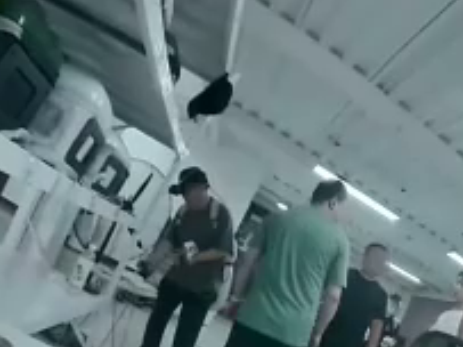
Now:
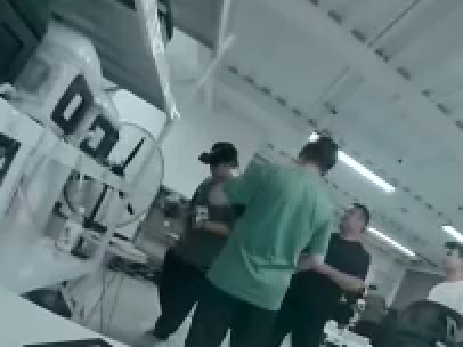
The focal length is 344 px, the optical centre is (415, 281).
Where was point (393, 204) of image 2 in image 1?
[397, 232]
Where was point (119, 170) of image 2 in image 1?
[129, 206]
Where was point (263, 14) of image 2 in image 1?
[267, 52]
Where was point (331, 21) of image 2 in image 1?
[333, 57]
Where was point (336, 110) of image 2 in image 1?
[339, 143]
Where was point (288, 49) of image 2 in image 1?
[291, 84]
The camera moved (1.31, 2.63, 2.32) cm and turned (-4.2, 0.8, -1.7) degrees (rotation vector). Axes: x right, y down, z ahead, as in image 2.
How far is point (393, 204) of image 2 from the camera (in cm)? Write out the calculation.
Match in image 1: (397, 232)
Lens distortion: small
Without the rotation = (397, 232) rotated by (4.2, -0.8, 1.7) degrees = (394, 205)
Parallax in x = 394 − 393 = 1 px, too small to triangulate
Estimated depth ≈ 493.9 cm
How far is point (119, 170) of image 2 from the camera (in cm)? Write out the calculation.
Match in image 1: (129, 206)
Lens distortion: too large to triangulate
Estimated depth ≈ 185.0 cm
